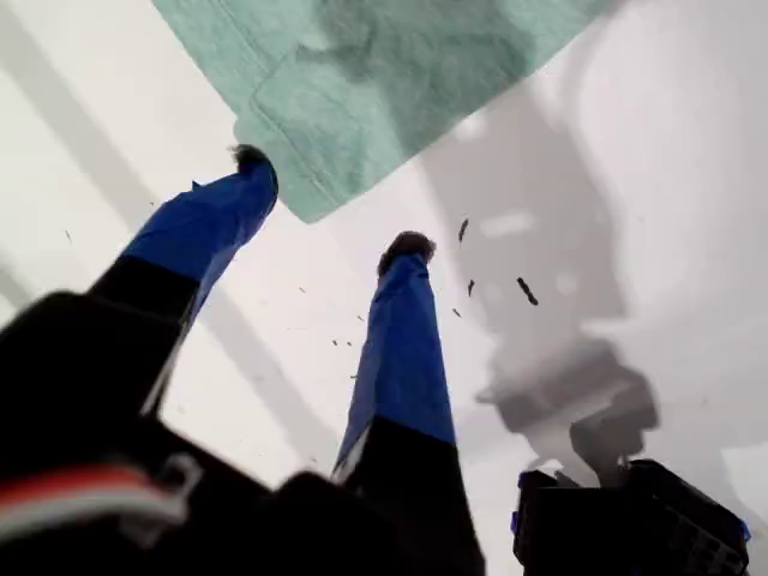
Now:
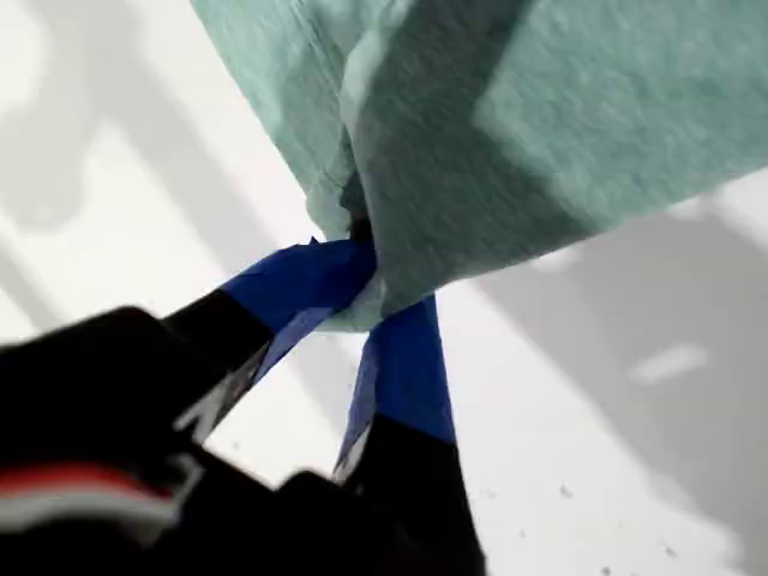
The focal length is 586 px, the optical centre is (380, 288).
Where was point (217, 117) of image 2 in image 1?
[43, 20]
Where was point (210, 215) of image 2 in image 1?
[49, 96]
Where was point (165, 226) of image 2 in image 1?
[19, 110]
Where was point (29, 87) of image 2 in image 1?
out of view
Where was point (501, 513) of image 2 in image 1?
[280, 301]
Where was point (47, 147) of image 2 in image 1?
out of view
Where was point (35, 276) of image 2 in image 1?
out of view
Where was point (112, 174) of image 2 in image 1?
out of view
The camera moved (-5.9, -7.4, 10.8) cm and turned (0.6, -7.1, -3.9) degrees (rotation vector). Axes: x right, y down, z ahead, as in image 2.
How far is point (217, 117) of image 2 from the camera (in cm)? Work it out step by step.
In image 1: (43, 20)
Lens distortion: small
Without the rotation = (43, 20) rotated by (-0.6, 7.1, 3.9) degrees = (152, 24)
Parallax in y = 24 - 117 = -93 px
Pixels from centre = 24 - 288 = -264 px
Depth = (focal length * move down - pixels from centre * move ahead) / parallax = (586 * (-7.4) - (-264) * 10.8) / (-93) = (-4336.4 - (-2851.2)) / (-93) = -1485.2 / (-93) = 16.0 cm
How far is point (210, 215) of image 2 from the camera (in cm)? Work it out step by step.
In image 1: (49, 96)
Lens distortion: small
Without the rotation = (49, 96) rotated by (-0.6, 7.1, 3.9) degrees = (152, 95)
Parallax in y = 95 - 215 = -120 px
Pixels from centre = 95 - 288 = -193 px
Depth = (focal length * move down - pixels from centre * move ahead) / parallax = (586 * (-7.4) - (-193) * 10.8) / (-120) = (-4336.4 - (-2084.4)) / (-120) = -2252 / (-120) = 18.8 cm
